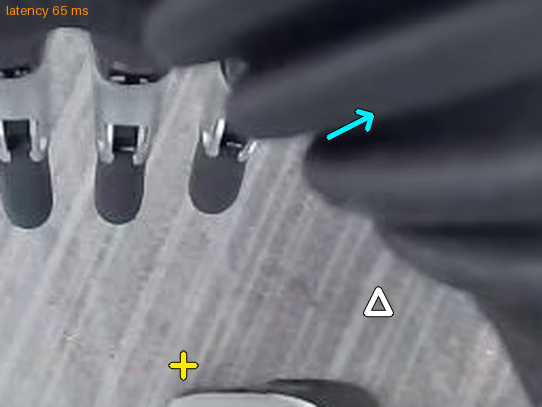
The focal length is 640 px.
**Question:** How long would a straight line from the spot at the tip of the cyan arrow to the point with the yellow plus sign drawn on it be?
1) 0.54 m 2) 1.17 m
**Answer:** 1

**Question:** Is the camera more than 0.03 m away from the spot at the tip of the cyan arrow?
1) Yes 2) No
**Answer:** 1

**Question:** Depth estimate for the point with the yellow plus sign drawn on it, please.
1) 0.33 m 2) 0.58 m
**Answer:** 2

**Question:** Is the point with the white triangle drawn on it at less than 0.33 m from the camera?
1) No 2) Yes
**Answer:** 1

